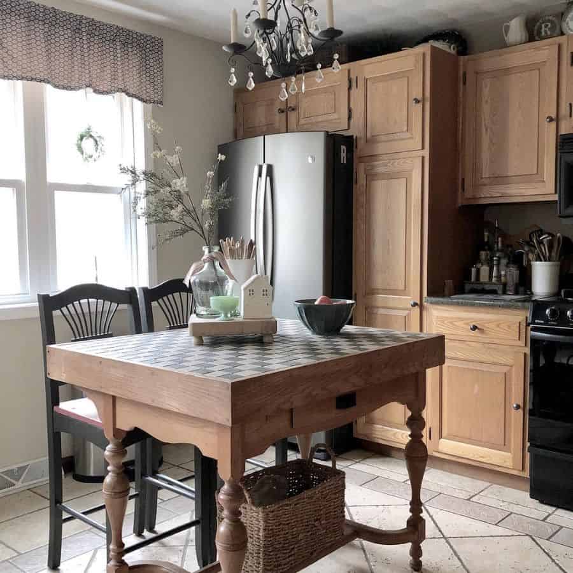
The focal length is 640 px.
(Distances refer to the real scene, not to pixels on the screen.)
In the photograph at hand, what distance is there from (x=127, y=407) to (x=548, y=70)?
2.63m

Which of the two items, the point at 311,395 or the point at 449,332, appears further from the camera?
the point at 449,332

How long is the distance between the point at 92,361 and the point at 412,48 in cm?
251

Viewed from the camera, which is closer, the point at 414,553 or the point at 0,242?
the point at 414,553

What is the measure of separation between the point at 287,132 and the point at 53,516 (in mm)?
2569

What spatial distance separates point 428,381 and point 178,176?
6.06 ft

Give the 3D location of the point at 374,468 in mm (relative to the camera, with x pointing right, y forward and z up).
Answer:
(473, 3434, -985)

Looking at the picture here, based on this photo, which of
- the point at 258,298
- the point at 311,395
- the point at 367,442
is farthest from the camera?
the point at 367,442

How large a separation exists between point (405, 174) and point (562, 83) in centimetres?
87

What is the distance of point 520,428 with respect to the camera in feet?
10.2

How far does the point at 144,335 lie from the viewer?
2.28 meters

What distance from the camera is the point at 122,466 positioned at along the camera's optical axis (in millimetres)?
1994

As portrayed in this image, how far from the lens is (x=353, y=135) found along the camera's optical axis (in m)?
3.65

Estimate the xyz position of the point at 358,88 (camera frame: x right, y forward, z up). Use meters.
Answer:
(0.41, 3.61, 1.13)

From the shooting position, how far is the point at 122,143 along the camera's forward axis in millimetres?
3666

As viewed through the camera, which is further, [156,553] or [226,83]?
[226,83]

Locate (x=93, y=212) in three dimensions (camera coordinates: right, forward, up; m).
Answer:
(-1.08, 3.55, 0.41)

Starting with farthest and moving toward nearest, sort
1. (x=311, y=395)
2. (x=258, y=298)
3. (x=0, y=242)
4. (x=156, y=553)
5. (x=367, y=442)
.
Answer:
(x=367, y=442)
(x=0, y=242)
(x=156, y=553)
(x=258, y=298)
(x=311, y=395)

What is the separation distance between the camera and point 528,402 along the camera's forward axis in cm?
303

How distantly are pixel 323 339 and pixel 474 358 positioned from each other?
1436 millimetres

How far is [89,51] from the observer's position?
333 centimetres

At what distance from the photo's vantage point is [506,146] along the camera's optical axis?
10.9 ft

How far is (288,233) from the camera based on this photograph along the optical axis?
3.65 m
